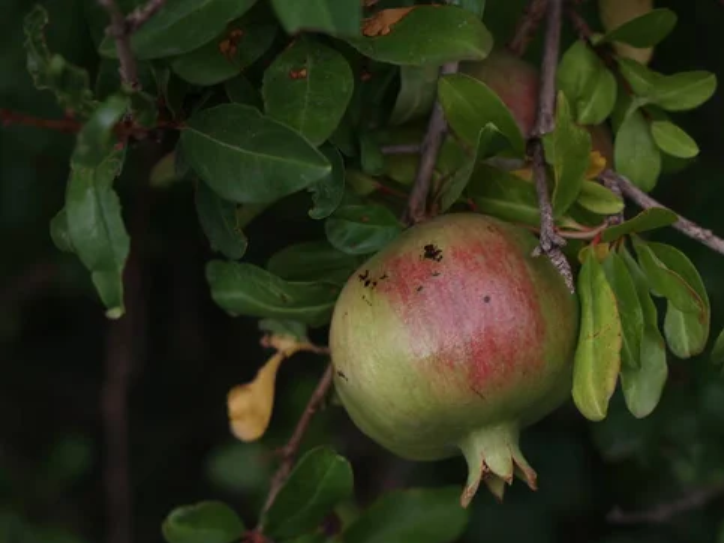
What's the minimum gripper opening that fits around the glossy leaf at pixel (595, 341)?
0.5 in
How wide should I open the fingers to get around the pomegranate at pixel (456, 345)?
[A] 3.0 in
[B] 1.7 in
[A] 3.0 in
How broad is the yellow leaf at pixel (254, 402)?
0.6 in
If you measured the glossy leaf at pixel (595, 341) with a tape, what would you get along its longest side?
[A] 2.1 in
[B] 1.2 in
[A] 2.1 in
